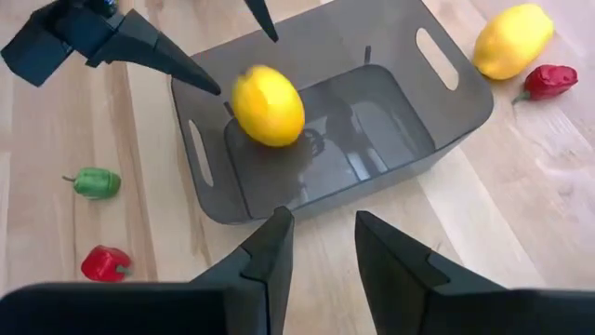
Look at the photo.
Operator: Estimate the green pepper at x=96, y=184's position minus the fingertip point, component-wise along the camera axes x right, y down, z forward, in inches.
Robot: -7.8, -0.1, 6.4
Operator: In inches, what is the displacement from the camera's optical center to the yellow lemon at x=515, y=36? Use the axes x right, y down, z forward.
Robot: 6.8, -4.1, 9.3
